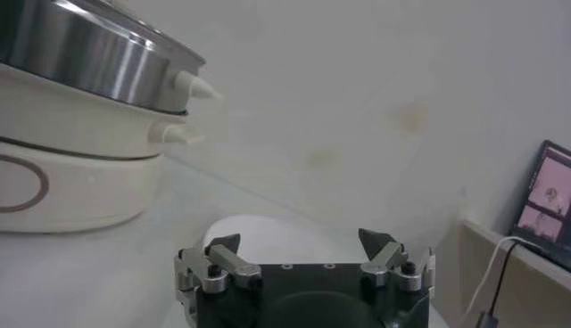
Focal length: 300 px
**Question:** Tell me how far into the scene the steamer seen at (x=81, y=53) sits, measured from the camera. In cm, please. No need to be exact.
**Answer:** Around 24 centimetres.

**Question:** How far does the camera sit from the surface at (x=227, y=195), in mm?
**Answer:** Around 609 millimetres.

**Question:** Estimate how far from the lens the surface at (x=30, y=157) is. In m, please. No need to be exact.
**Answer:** Around 0.24 metres.

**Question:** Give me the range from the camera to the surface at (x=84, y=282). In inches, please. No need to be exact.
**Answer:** Around 10 inches.

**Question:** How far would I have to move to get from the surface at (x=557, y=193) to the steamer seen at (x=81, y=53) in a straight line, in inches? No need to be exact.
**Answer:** Around 38 inches.

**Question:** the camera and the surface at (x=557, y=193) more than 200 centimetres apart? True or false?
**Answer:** False.

